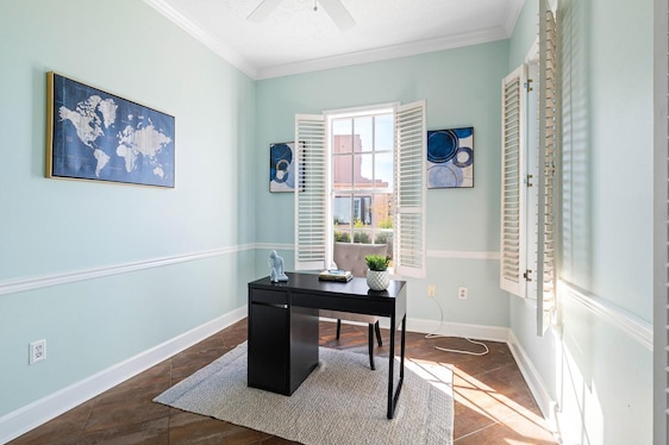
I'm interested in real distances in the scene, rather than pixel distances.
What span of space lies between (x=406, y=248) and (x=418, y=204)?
0.47 m

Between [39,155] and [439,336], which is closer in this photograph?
[39,155]

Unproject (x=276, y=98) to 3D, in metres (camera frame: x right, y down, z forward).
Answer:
(-0.73, -1.56, 4.12)

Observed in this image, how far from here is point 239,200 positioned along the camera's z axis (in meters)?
3.94

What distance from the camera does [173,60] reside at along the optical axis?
2925mm

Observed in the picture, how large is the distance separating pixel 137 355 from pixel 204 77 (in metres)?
2.63

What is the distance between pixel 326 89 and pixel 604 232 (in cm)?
320

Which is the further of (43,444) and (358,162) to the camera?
(358,162)

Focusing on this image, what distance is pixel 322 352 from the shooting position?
2994mm

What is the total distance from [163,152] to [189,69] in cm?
93

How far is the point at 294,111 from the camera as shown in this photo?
4.05 meters

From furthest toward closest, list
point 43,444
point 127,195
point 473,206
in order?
point 473,206, point 127,195, point 43,444

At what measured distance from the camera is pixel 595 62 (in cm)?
153

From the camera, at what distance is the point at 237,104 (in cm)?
386

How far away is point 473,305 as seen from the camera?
3.42 meters

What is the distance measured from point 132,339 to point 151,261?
617mm

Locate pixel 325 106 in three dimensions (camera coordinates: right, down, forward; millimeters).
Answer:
(-112, -1377, 3923)

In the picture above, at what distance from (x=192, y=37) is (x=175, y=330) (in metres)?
2.76

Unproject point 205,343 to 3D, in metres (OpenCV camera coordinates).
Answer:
(-1.25, 1.16, 3.19)

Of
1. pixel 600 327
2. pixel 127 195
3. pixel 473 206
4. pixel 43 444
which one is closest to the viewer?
pixel 600 327

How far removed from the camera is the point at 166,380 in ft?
8.18

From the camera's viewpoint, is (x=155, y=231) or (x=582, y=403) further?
(x=155, y=231)

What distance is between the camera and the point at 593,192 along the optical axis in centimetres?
155
